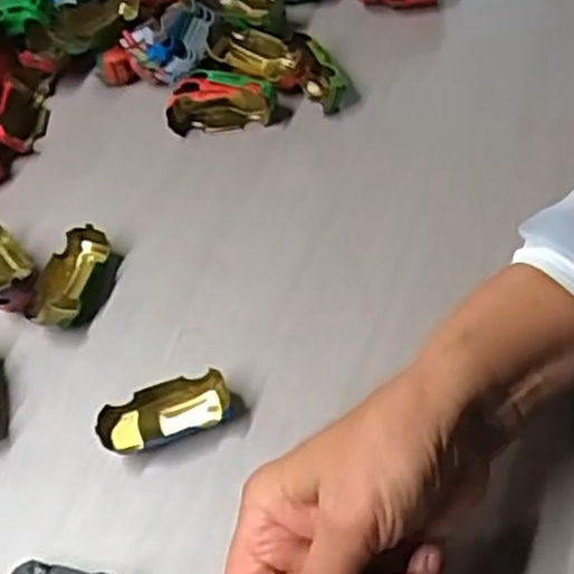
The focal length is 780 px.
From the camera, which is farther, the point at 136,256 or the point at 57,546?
the point at 136,256

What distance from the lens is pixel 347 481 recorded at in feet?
0.94

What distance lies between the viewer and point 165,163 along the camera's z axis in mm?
511

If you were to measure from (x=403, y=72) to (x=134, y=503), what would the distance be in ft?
1.04

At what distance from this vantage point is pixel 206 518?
38.5cm

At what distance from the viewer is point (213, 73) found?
1.663 ft

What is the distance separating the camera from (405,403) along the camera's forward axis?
0.969 ft

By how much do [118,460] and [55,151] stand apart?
0.770ft

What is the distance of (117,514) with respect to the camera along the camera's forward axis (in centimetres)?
38.9

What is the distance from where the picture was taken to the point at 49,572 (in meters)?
0.37

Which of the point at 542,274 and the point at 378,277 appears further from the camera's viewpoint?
the point at 378,277

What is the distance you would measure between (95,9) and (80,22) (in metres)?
0.02

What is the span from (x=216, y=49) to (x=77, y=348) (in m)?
0.22

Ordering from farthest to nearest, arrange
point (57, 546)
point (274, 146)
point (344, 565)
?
point (274, 146)
point (57, 546)
point (344, 565)

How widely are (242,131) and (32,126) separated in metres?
0.14

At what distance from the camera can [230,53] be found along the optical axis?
0.53 m

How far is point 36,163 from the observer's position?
1.734 feet

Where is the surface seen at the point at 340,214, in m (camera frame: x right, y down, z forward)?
(0.033, -0.044, 0.472)

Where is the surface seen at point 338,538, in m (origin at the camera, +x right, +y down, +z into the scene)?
(0.019, 0.090, 0.281)

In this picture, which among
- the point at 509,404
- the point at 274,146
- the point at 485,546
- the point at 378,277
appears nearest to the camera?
the point at 509,404

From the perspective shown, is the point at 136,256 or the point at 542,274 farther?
the point at 136,256

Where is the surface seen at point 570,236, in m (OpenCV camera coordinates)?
(0.126, -0.023, 0.334)

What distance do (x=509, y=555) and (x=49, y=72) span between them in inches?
16.82
